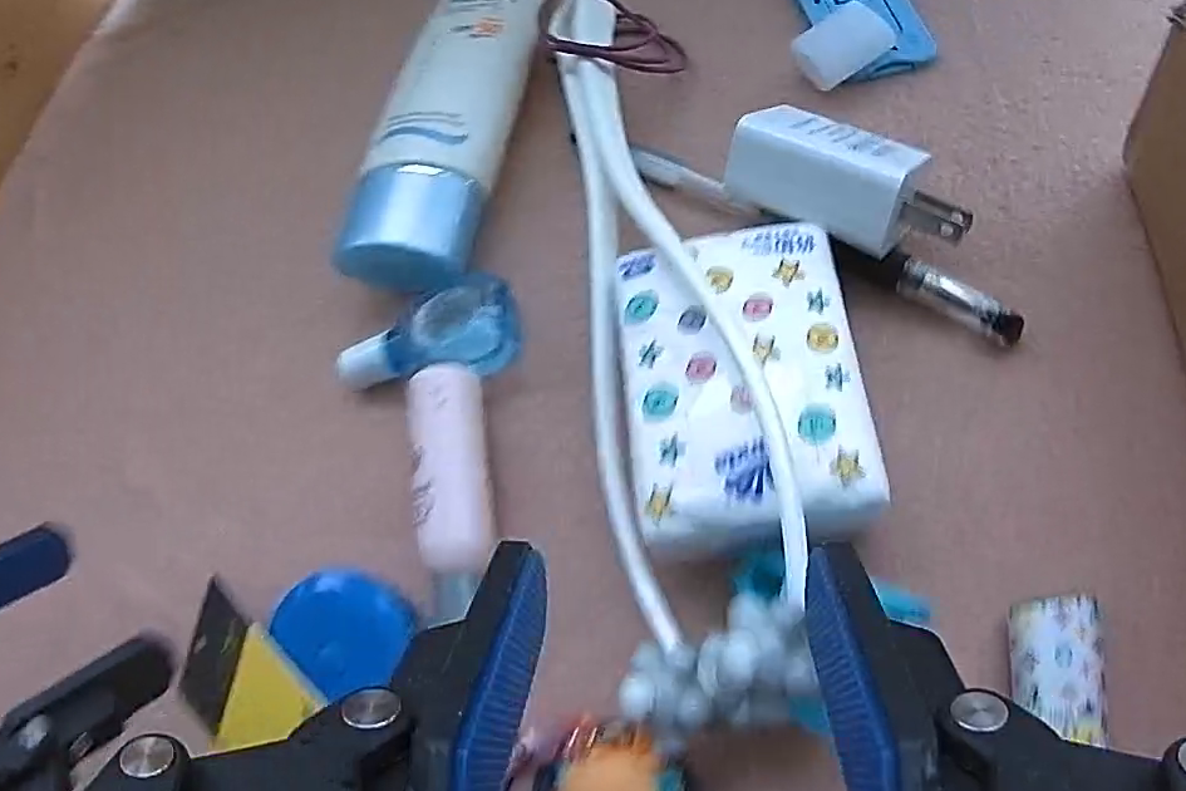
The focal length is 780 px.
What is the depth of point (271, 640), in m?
0.18
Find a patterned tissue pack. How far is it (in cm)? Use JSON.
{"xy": [707, 413], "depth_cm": 15.8}
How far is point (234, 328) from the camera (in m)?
0.23
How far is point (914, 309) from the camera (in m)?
0.19
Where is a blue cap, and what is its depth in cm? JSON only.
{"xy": [345, 633], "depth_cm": 17.5}
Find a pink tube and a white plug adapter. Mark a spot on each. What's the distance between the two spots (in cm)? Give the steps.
Pink tube: pixel (451, 453), depth ≈ 18.0 cm
White plug adapter: pixel (827, 177), depth ≈ 17.8 cm
Gap in the image plane ≈ 11.1 cm
Depth gap = 18.0 - 17.8 = 0.2 cm
Total distance = √(gap in the image plane² + depth gap²) = √(11.1² + 0.2²) = 11.1 cm
